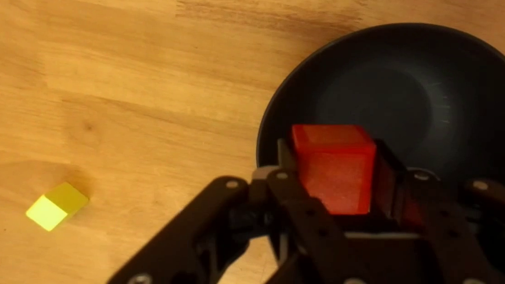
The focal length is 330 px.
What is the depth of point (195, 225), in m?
0.10
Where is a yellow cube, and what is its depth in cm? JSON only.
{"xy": [63, 201], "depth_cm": 31.8}
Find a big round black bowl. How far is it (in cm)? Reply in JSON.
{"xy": [410, 80], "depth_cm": 25.0}
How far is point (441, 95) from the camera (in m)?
0.25
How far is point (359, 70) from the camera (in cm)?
25.2
